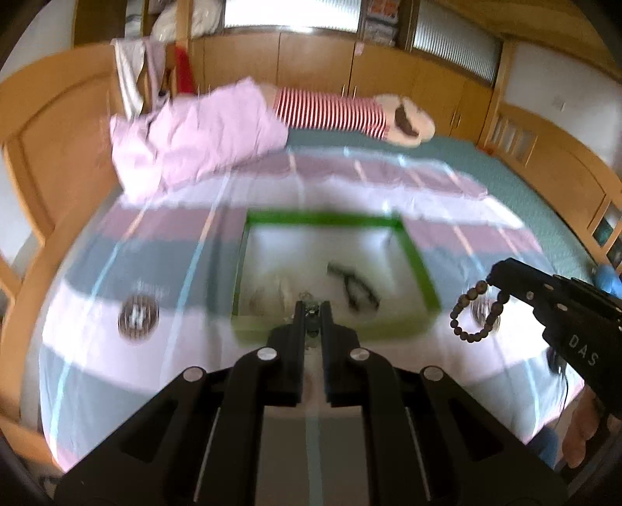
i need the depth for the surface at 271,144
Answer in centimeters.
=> Looks like 69.8cm.
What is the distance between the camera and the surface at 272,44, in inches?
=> Depth: 33.8in.
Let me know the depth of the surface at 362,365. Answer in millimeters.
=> That's 73mm.
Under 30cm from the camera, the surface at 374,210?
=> no
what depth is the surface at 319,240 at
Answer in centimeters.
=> It's 44.0cm away.
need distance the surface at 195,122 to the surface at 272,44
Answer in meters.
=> Best guess: 0.731m.
